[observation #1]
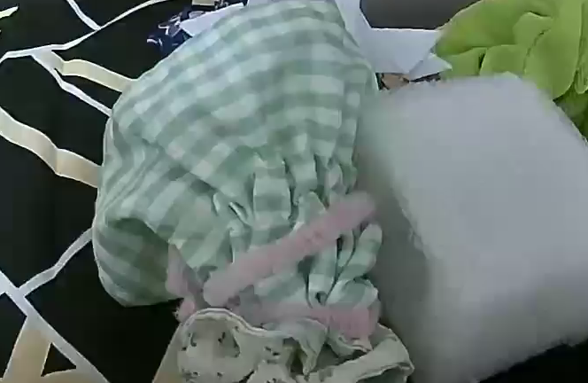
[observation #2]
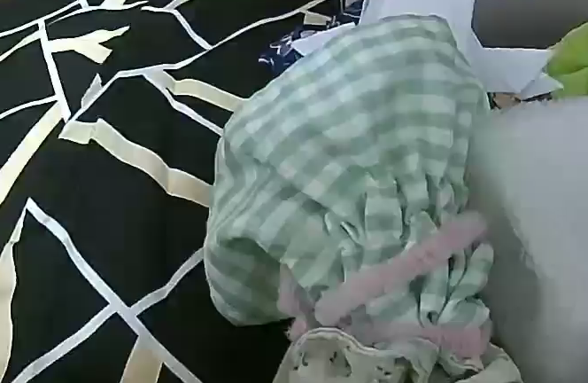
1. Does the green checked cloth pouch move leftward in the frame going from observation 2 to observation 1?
yes
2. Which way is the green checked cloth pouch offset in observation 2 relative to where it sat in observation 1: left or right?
right
